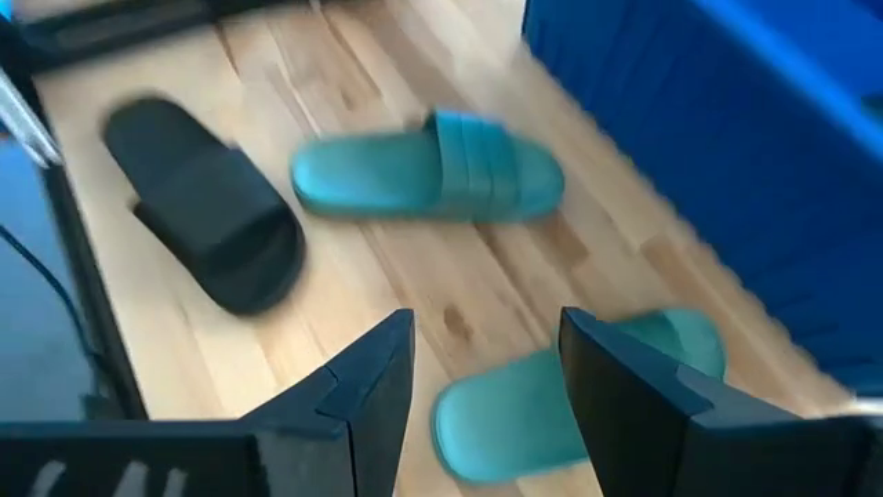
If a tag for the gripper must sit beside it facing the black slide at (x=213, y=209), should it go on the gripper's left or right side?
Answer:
left
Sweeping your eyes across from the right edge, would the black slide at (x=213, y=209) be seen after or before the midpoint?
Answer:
after
